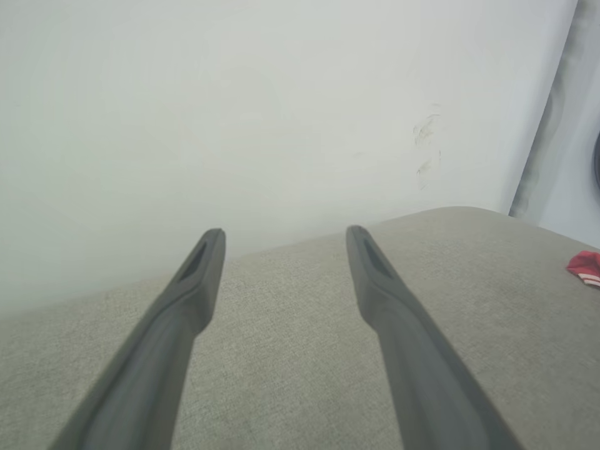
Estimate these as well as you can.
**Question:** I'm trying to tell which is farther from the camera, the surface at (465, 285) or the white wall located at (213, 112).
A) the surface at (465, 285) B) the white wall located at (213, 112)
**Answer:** B

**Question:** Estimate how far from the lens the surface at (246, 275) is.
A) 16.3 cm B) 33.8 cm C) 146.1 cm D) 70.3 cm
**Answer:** B

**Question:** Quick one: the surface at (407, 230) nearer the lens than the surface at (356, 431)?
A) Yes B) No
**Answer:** B

